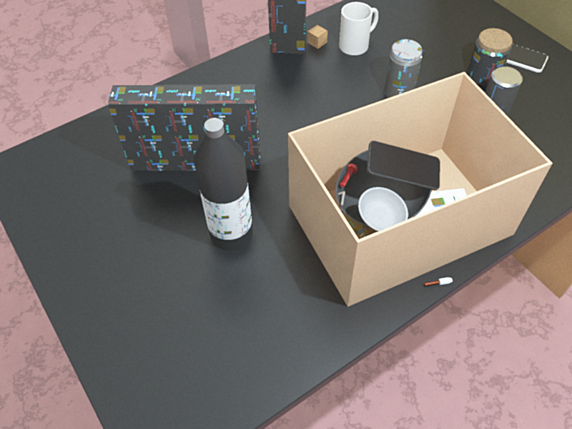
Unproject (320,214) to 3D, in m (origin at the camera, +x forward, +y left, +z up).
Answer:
(1.045, -0.062, 0.001)

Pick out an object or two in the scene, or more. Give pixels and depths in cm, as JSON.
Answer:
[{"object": "bowl", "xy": [382, 209], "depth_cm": 105.6}, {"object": "box", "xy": [179, 121], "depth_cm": 116.9}]

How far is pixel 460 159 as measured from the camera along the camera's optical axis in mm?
1260

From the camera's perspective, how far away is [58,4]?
3063 mm

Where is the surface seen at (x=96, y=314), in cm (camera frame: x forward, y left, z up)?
(109.3, 35.4, -18.7)

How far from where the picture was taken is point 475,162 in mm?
1212

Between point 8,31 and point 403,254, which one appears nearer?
point 403,254

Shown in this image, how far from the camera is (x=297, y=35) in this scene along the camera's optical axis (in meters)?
1.473

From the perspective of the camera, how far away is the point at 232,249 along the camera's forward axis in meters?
1.169

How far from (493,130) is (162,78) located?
192.9 centimetres

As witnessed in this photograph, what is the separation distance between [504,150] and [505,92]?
233mm

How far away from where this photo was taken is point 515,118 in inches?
54.05

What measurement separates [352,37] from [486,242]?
63.6 cm

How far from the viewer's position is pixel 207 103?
3.708 feet

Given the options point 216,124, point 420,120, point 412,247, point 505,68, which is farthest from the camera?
point 505,68

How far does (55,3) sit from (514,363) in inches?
109.50

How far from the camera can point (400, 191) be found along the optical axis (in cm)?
112.9

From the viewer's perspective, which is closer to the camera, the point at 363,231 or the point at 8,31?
the point at 363,231
